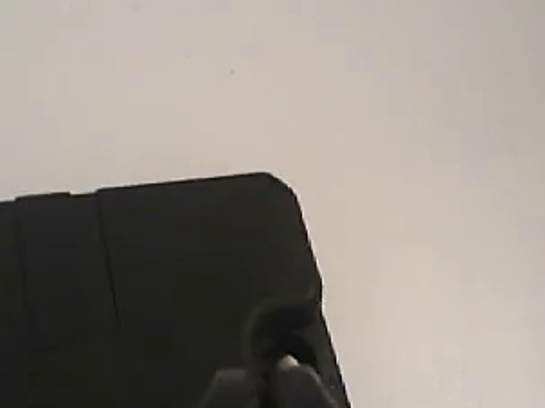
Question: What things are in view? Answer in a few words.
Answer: A dark case-like object, a pale surface, and gripper tips

Question: what depth is the case at (9, 383) at
Answer: approx. 36.3 cm

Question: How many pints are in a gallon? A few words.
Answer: Eight pints

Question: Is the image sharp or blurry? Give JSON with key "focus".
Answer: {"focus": "blurry"}

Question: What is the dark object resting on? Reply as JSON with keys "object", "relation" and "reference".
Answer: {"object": "dark case-like object", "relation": "on", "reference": "pale surface"}

